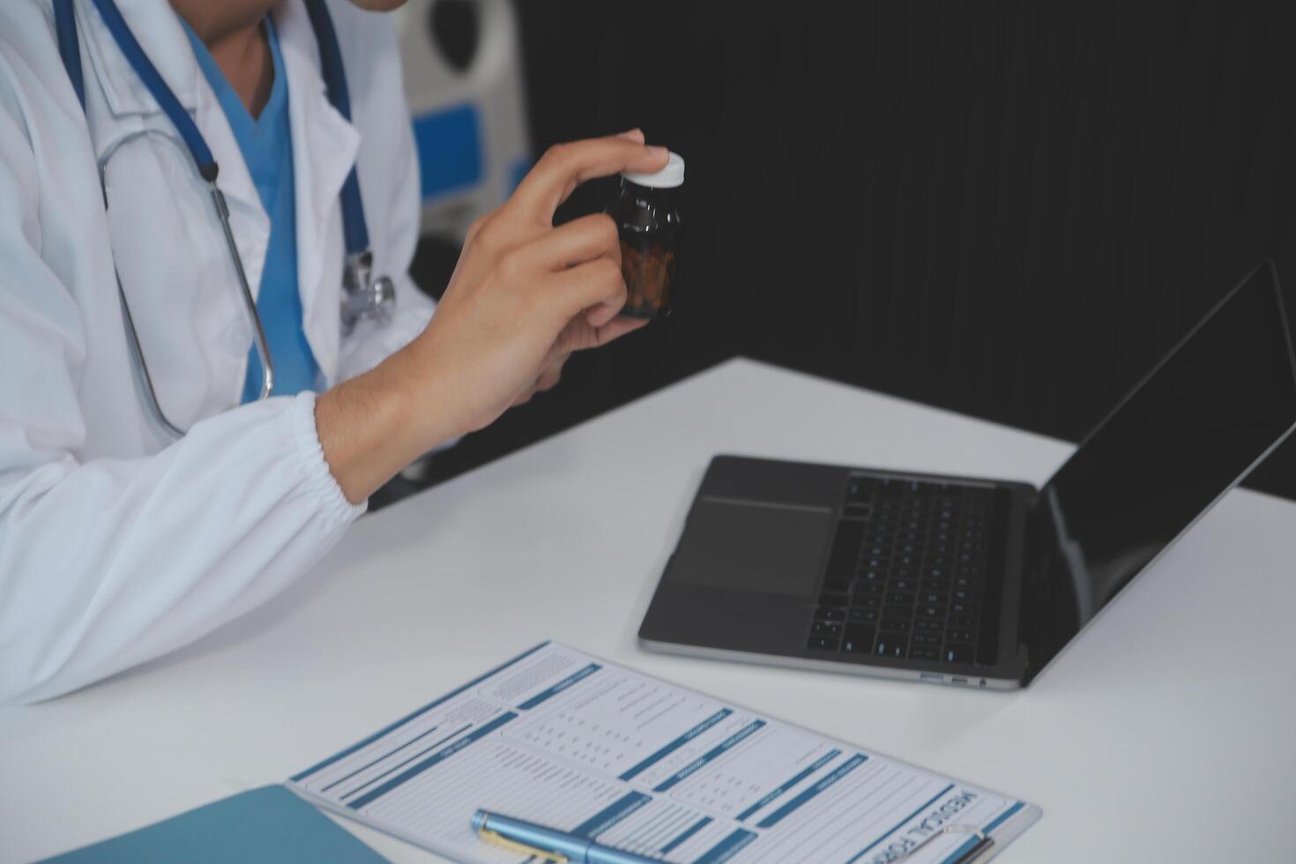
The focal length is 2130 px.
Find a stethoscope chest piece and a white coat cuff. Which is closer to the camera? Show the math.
Stethoscope chest piece: at (364, 292), depth ≈ 140.1 cm
White coat cuff: at (319, 464), depth ≈ 107.1 cm
Comparison: 107.1 < 140.1
Closer: white coat cuff
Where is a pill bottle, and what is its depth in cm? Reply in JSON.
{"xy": [648, 237], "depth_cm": 108.7}
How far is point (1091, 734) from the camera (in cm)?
103.5
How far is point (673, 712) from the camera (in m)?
1.040
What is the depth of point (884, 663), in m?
1.071
